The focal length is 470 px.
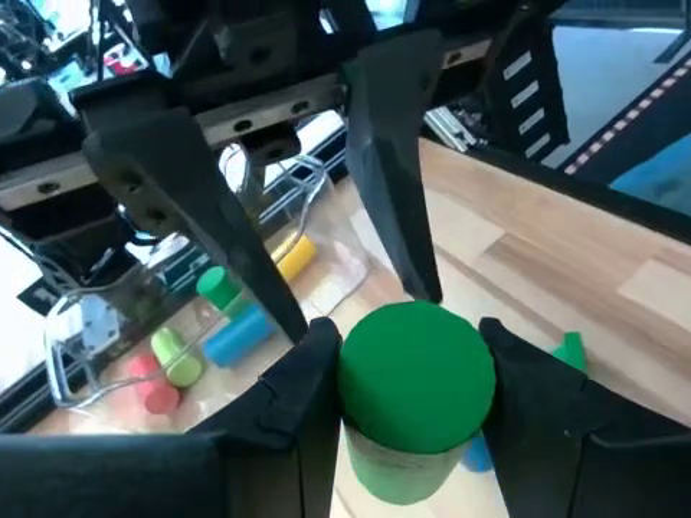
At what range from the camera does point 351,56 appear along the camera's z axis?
155 millimetres

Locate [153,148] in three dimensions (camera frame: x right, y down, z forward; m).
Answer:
(-0.051, -0.029, 0.125)

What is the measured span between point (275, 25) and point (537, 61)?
21.81 inches

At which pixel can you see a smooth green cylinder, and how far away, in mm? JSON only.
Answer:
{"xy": [416, 377], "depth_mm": 84}

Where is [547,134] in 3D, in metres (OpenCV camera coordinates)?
(0.284, -0.175, 0.643)

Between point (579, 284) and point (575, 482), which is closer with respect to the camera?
point (575, 482)

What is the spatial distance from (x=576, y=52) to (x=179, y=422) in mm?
2198

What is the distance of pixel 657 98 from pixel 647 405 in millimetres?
1703

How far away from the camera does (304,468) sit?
6.3 centimetres

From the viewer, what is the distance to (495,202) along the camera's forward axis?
0.399 meters

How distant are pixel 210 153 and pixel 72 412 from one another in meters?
0.478

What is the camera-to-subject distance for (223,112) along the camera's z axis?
0.497 feet

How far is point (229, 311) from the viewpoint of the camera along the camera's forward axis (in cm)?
41.3

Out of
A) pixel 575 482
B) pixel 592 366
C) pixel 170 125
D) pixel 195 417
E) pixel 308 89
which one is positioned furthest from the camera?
pixel 195 417

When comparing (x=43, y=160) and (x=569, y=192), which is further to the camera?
(x=569, y=192)

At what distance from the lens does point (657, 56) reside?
169.6cm

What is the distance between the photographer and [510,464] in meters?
0.081

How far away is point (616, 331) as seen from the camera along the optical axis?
0.275 m
